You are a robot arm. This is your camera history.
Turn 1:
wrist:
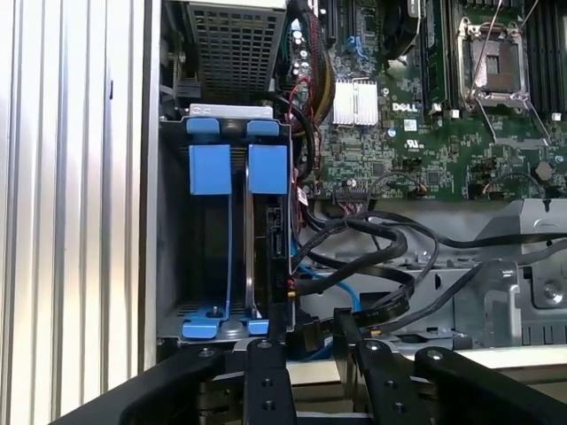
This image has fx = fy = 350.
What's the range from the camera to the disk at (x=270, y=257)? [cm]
The camera is 18.7 cm from the disk at (x=270, y=257).

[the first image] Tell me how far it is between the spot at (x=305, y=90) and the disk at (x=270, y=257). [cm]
Roughly 20.4 cm in a straight line.

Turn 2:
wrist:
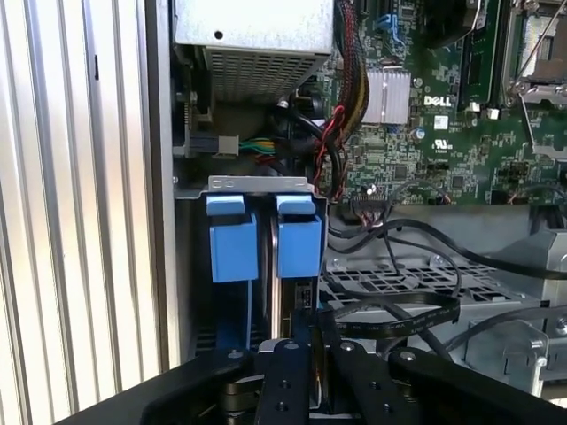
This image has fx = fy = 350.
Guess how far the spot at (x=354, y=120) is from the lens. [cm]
About 23.3 cm.

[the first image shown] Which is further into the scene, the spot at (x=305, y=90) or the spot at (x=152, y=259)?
The spot at (x=305, y=90) is the more distant one.

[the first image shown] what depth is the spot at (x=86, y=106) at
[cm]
Estimated at 32.2 cm.

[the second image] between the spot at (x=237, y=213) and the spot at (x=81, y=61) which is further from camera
The spot at (x=81, y=61) is further.

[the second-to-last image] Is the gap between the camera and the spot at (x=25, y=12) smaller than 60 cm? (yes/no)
yes

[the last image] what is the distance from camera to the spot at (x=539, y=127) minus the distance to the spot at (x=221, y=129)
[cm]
5.5 cm more distance.

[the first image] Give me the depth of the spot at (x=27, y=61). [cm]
The camera is 31.5 cm from the spot at (x=27, y=61).

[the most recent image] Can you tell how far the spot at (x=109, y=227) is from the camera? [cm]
The spot at (x=109, y=227) sits about 29.1 cm away.

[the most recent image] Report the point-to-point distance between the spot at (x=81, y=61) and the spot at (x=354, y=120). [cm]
The distance is about 21.5 cm.

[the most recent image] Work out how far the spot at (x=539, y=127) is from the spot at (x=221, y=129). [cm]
I get 29.6 cm.

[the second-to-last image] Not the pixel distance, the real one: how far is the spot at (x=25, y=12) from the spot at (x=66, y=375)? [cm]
My estimate is 32.8 cm.

